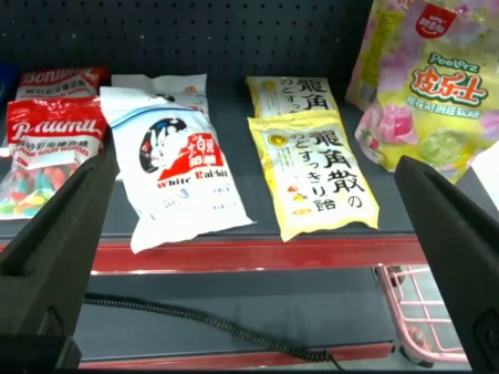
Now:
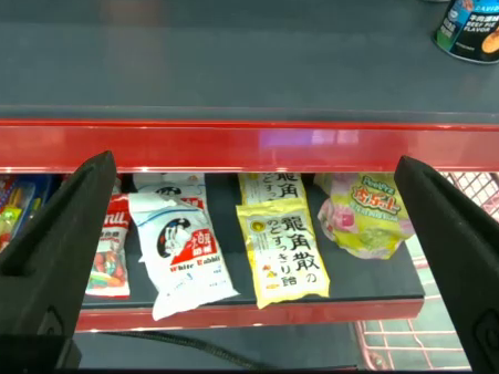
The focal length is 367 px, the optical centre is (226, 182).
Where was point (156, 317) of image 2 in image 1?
[136, 248]
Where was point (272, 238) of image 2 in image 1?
[299, 153]
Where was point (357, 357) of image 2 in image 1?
[394, 331]
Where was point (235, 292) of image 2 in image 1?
[248, 220]
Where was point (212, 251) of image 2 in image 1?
[217, 163]
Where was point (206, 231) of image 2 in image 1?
[208, 137]
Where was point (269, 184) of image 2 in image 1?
[290, 95]
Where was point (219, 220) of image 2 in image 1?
[225, 134]
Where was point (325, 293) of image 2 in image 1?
[374, 223]
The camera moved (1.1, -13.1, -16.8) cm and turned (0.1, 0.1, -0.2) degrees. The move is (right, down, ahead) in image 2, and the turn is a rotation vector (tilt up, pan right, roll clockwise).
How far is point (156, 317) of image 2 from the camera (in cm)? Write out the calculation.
Same point in image 1: (136, 248)
Lens distortion: small
With the camera's turn undone = (136, 248) rotated by (-0.1, -0.1, 0.2) degrees = (135, 248)
Disparity in y = 248 - 317 = -69 px
Pixels from centre = 248 - 182 = 66 px
Depth = (focal length * move down - pixels from centre * move ahead) / disparity = (367 * (-13.1) - 66 * (-16.8)) / (-69) = (-4807.7 - (-1108.8)) / (-69) = -3698.9 / (-69) = 53.6 cm
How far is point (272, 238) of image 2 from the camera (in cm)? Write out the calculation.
Same point in image 1: (299, 153)
Lens distortion: small
With the camera's turn undone = (299, 153) rotated by (-0.1, -0.1, 0.2) degrees = (298, 154)
Disparity in y = 154 - 238 = -84 px
Pixels from centre = 154 - 182 = -28 px
Depth = (focal length * move down - pixels from centre * move ahead) / disparity = (367 * (-13.1) - (-28) * (-16.8)) / (-84) = (-4807.7 - 470.4) / (-84) = -5278.1 / (-84) = 62.8 cm
